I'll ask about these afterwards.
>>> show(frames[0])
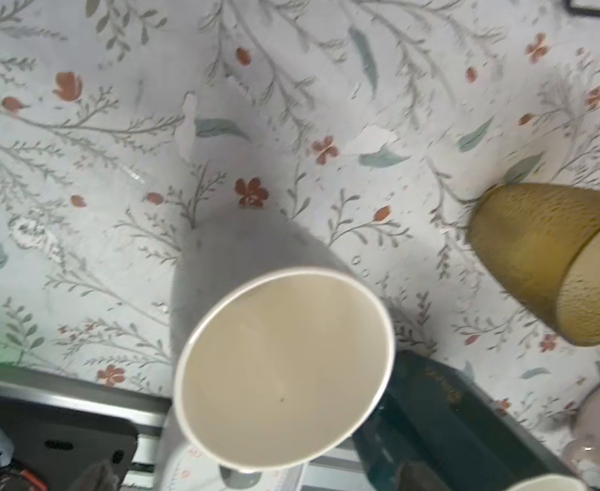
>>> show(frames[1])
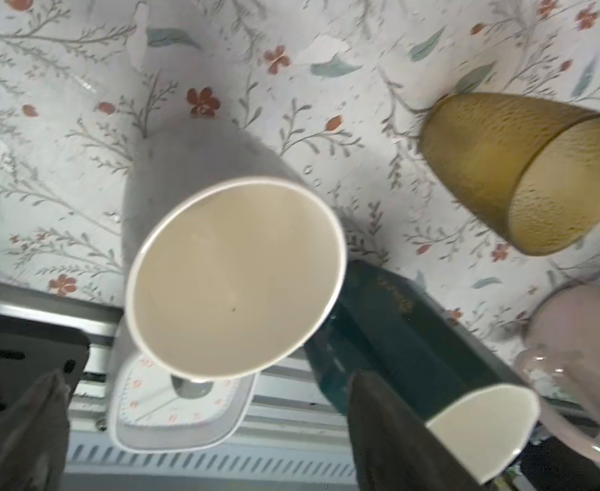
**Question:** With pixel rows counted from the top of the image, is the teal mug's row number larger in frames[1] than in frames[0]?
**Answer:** no

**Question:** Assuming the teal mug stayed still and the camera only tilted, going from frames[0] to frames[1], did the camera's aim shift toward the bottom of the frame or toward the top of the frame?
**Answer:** toward the bottom of the frame

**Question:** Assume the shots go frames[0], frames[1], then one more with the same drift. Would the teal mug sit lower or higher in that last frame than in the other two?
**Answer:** higher

